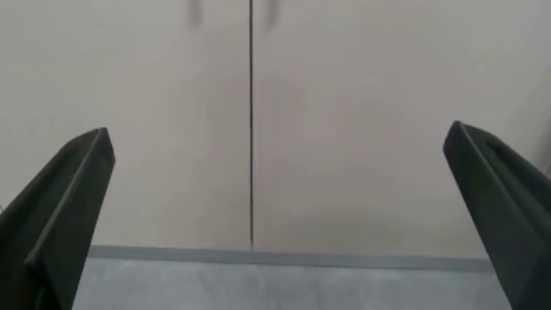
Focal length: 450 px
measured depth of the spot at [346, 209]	64.9 cm
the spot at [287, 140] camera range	56.4 cm
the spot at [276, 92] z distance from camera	51.6 cm
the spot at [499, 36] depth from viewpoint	47.2 cm
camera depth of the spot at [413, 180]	61.0 cm
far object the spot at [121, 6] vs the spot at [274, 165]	The spot at [274, 165]
